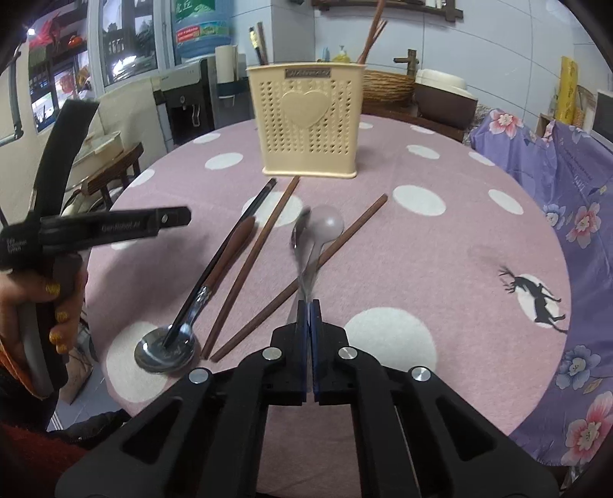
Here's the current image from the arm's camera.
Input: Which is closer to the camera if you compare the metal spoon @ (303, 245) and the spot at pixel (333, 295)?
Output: the spot at pixel (333, 295)
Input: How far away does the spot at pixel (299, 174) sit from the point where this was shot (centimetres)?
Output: about 31.3 cm
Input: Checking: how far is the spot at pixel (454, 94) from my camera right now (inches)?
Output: about 20.2 in
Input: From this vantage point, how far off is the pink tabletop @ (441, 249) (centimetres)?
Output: about 20.7 cm
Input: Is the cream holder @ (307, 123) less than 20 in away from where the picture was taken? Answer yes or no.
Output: yes
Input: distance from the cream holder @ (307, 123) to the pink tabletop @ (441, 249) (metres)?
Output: about 0.210 m
